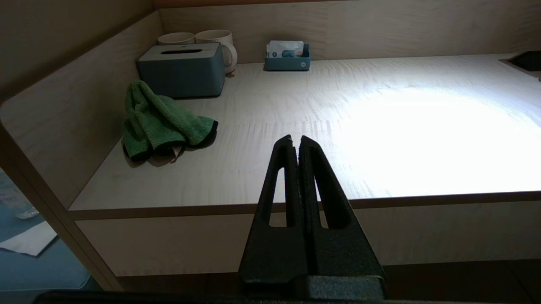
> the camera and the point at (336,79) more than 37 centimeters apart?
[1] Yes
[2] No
1
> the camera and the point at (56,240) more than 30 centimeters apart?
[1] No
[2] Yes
2
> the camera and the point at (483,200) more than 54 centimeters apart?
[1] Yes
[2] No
2
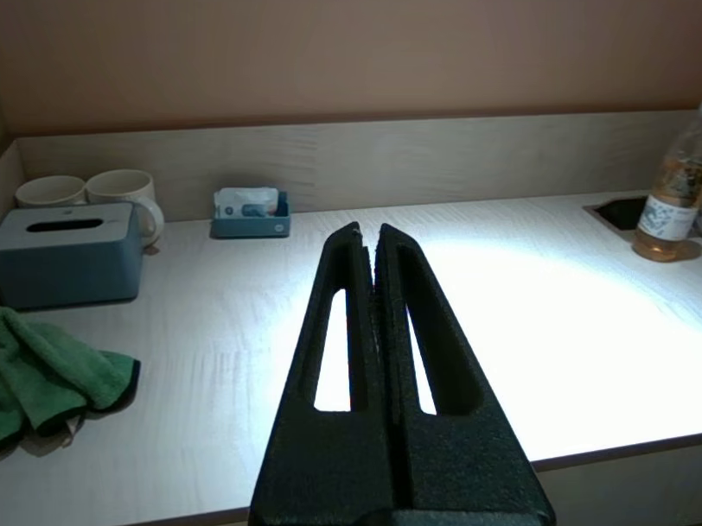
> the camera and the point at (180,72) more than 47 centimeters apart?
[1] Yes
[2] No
1
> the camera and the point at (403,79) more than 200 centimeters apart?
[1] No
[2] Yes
1
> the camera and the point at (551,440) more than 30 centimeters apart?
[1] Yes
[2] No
1
